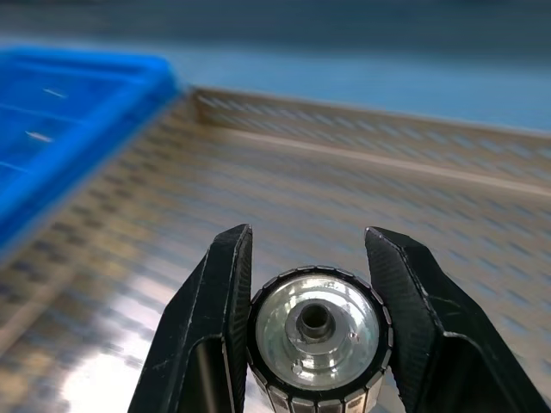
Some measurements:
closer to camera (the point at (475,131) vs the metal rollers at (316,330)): metal rollers at (316,330)
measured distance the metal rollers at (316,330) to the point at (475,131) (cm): 19.6
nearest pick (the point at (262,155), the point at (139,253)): point at (139,253)
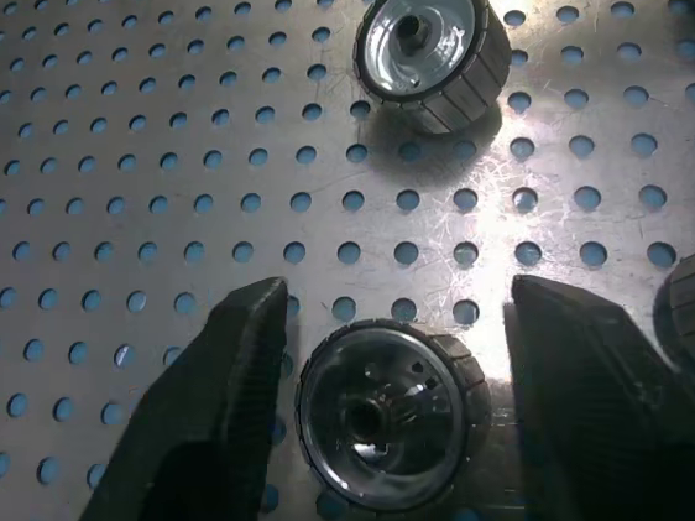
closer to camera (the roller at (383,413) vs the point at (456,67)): roller at (383,413)
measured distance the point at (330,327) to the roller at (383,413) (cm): 3.5
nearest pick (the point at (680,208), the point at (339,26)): point at (680,208)
